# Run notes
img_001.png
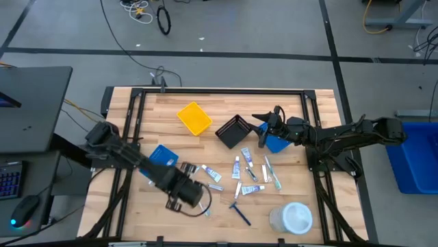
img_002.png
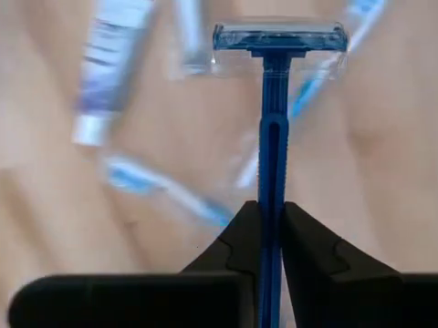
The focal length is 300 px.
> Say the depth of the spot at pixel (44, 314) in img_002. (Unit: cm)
3.8cm
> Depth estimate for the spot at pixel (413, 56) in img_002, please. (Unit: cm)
17.3cm
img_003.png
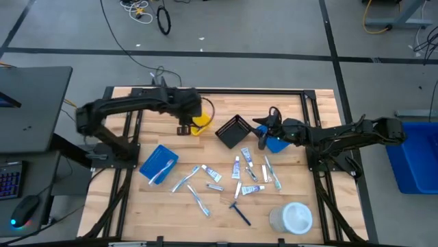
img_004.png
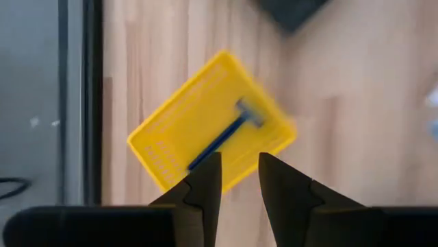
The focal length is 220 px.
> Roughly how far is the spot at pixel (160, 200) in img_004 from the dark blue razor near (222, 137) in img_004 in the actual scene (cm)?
21.5cm
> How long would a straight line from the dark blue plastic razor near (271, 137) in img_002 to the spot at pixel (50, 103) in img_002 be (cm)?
19.8cm
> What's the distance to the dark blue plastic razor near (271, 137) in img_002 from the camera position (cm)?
9.1cm
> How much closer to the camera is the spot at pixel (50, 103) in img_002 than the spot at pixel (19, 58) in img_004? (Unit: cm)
11.6cm
